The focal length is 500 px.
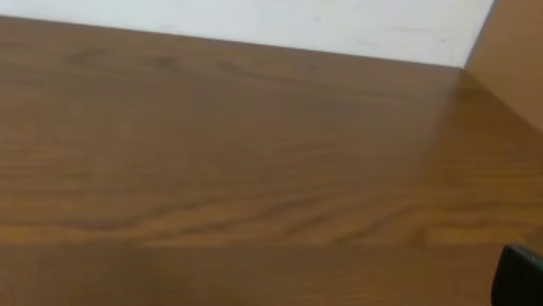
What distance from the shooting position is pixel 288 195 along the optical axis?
0.381m

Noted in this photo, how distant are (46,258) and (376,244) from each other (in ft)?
0.715

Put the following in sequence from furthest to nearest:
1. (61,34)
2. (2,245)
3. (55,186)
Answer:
1. (61,34)
2. (55,186)
3. (2,245)

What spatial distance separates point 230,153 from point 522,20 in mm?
442

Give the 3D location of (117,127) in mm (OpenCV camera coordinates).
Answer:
(-128, -22, 402)

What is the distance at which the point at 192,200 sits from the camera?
1.153ft

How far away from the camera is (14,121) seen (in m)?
0.374

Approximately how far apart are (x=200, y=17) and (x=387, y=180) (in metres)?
0.302

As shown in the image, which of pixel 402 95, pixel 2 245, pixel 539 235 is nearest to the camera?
pixel 2 245

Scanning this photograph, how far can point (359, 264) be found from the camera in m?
0.339

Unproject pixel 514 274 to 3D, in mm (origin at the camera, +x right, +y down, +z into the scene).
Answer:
(43, 21, 93)

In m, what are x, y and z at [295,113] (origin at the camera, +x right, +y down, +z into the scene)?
(0.023, -0.040, 0.494)

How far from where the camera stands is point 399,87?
608 mm

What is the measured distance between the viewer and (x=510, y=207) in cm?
44.5

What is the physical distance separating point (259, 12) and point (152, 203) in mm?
340

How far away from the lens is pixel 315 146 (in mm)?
451

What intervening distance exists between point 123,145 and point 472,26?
1.726 ft

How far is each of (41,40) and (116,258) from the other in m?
0.307

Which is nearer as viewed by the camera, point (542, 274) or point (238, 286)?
point (542, 274)

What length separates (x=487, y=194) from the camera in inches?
17.92

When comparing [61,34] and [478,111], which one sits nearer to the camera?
[61,34]

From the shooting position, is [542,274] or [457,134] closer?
[542,274]

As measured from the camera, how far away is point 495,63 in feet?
2.188
